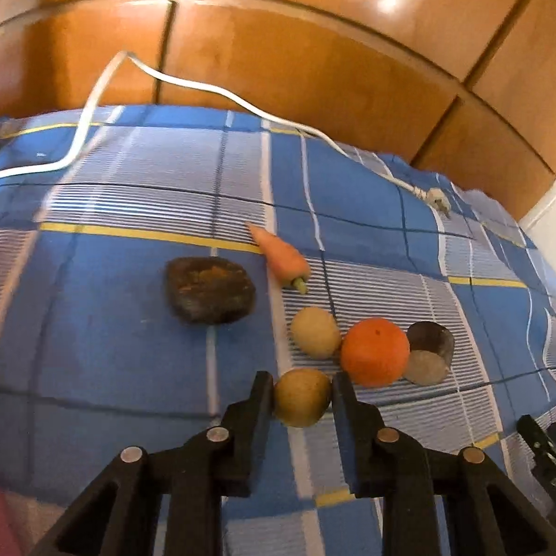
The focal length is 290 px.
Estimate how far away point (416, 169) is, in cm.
39.2
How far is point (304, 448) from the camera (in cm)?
13.0
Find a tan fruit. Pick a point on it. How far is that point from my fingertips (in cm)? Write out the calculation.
Where the fingertips would meet: pixel (300, 379), depth ≈ 13.1 cm
Tan fruit: pixel (301, 390), depth ≈ 10.9 cm
Forward = object depth − fingertip depth = 10.9 − 13.1 = -2.2 cm
Right of the fingertips ≈ 0.0 cm
Down from the fingertips ≈ -0.1 cm
Straight-line distance = √(forward² + right² + down²) = √((-2.2)² + 0.0² + (-0.1)²) = 2.2 cm
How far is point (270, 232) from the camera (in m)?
0.189
